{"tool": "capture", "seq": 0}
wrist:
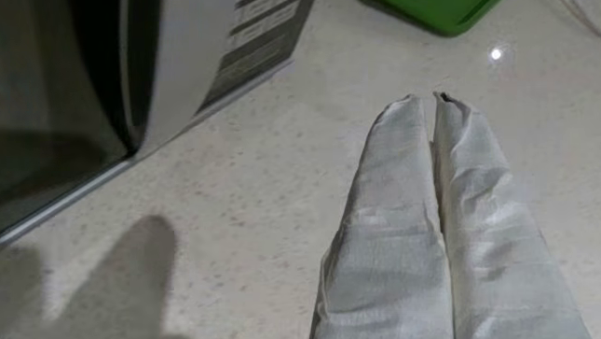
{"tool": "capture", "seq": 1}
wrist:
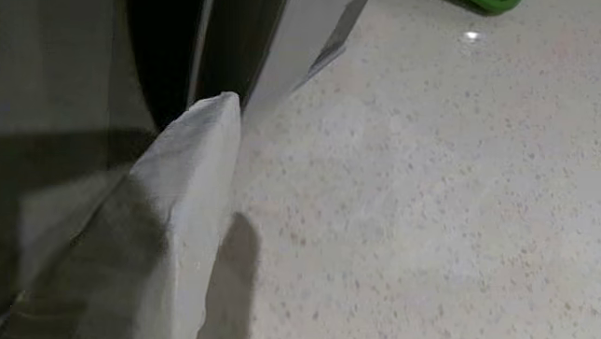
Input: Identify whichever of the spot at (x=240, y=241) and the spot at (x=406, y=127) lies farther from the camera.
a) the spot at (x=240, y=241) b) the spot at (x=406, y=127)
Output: b)
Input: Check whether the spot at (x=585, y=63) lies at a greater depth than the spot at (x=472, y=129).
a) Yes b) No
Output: a)
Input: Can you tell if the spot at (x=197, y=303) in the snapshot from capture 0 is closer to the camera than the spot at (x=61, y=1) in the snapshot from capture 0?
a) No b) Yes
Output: a)
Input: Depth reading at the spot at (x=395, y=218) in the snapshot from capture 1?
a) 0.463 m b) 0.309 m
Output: b)
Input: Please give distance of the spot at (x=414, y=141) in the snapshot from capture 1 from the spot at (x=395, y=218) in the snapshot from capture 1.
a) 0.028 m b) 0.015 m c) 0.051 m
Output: c)
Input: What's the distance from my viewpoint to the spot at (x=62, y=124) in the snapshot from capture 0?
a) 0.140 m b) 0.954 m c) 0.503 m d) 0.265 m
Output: d)
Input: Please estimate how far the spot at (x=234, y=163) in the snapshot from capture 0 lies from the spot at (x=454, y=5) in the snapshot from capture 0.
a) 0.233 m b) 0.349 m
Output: a)
